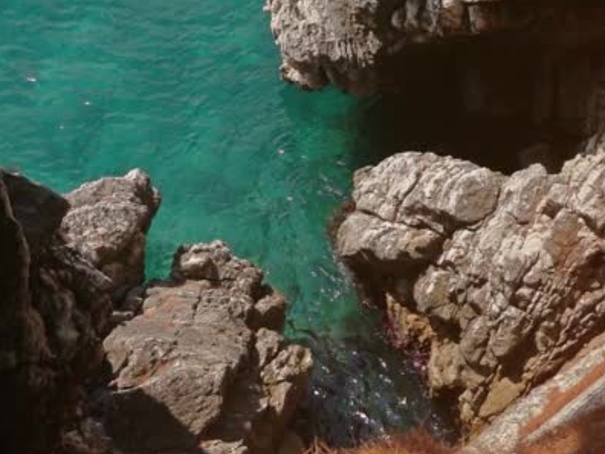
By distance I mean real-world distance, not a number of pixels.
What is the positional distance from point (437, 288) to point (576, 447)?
772 cm

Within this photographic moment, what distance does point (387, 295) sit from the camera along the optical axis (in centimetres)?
2069

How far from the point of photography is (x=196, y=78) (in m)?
29.1

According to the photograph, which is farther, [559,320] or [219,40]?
[219,40]

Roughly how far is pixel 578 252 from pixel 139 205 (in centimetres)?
954

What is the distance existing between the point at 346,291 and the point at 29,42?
51.8ft

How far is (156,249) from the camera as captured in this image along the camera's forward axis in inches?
968

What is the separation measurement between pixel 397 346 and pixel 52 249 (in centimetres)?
1137

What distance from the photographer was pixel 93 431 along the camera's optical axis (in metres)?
10.8

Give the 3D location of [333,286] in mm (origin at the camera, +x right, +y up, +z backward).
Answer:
(776, -1475, -22007)

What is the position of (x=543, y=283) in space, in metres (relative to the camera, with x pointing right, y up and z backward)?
(4.56, -1.07, -16.82)

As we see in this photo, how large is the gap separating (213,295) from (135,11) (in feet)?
53.7

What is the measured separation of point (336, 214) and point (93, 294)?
13.4 meters

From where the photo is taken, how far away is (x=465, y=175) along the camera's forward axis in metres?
18.6

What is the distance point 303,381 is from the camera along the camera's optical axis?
55.5ft

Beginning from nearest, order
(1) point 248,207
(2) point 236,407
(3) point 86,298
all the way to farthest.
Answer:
1. (3) point 86,298
2. (2) point 236,407
3. (1) point 248,207

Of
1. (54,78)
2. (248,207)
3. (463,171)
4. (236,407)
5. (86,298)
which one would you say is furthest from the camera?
(54,78)

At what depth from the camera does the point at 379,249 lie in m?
19.5

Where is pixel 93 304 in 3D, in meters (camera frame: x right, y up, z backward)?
(-2.54, -0.95, -10.83)

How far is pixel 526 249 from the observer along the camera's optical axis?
1696cm

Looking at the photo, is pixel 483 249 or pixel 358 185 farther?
pixel 358 185

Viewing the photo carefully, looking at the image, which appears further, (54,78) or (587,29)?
(54,78)

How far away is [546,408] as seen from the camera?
581 inches
